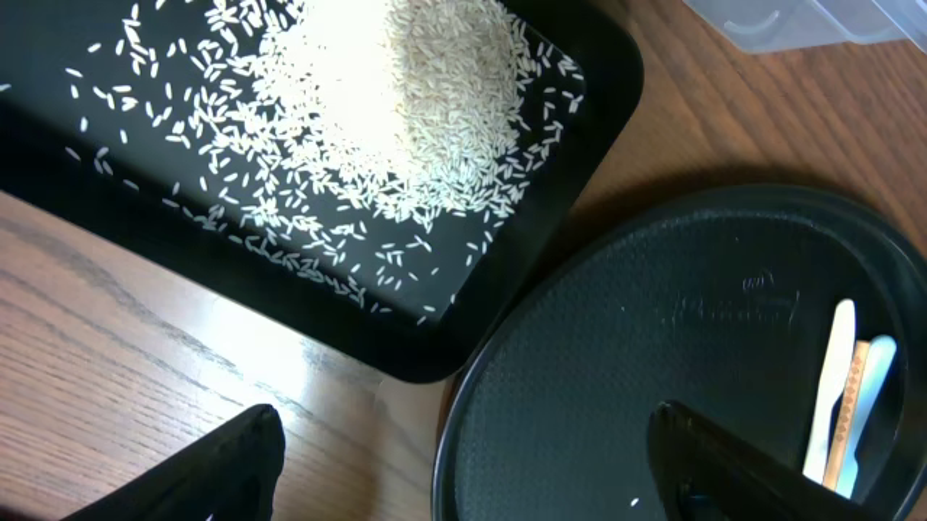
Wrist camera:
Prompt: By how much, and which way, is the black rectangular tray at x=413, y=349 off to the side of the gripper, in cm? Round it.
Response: 3cm left.

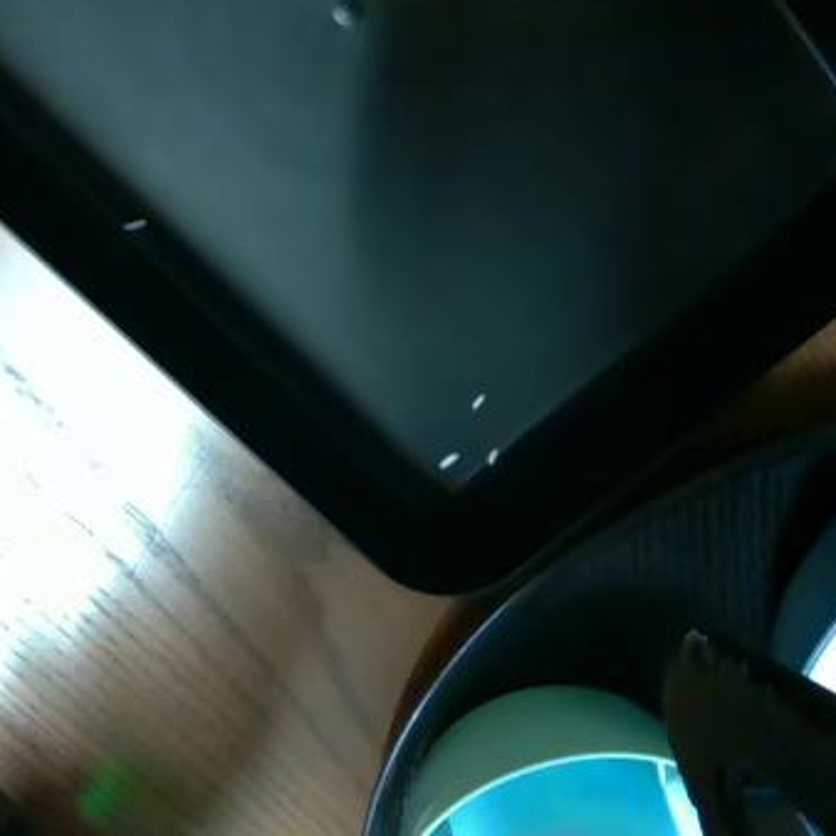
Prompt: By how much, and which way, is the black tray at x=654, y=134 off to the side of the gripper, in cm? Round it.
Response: 9cm right.

